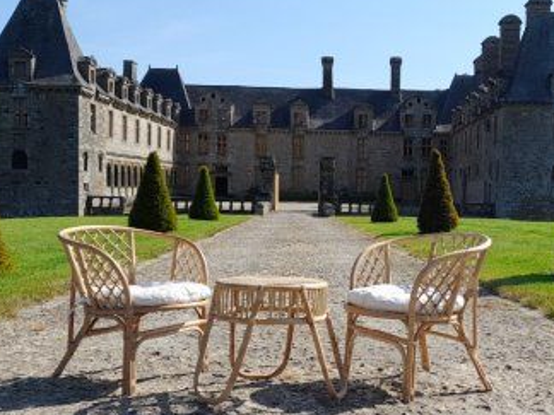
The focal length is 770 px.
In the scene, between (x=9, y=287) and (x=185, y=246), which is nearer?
(x=185, y=246)

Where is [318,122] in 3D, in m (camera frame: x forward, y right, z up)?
(54.82, 3.00, 6.05)

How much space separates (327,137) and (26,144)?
73.5 feet

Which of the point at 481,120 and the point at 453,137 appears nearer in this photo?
the point at 481,120

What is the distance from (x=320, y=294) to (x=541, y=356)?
2283 mm

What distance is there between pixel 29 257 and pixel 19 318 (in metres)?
6.44

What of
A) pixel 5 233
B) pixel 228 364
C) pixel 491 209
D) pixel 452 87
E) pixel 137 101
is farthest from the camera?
pixel 452 87

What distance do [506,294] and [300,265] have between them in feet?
15.0

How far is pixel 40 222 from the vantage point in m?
27.4

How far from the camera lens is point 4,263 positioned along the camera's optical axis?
1164 centimetres

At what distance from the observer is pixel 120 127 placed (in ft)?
141

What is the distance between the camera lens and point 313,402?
4.96 meters

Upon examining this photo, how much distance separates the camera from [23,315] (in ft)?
27.9

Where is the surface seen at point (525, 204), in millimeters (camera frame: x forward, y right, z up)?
(34667, 11448, 163)

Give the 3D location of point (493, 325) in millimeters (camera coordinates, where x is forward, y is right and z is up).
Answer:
(7766, 2223, -1215)

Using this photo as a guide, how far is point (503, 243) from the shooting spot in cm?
1800

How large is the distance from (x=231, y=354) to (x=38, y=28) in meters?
36.1

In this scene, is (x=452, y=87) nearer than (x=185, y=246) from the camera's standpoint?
No

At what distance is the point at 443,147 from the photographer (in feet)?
178

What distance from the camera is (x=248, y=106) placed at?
183 feet

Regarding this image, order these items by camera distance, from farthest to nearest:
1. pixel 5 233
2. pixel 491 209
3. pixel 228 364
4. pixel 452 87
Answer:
pixel 452 87, pixel 491 209, pixel 5 233, pixel 228 364

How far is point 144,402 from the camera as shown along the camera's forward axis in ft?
16.4

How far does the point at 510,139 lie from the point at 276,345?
31.7 metres
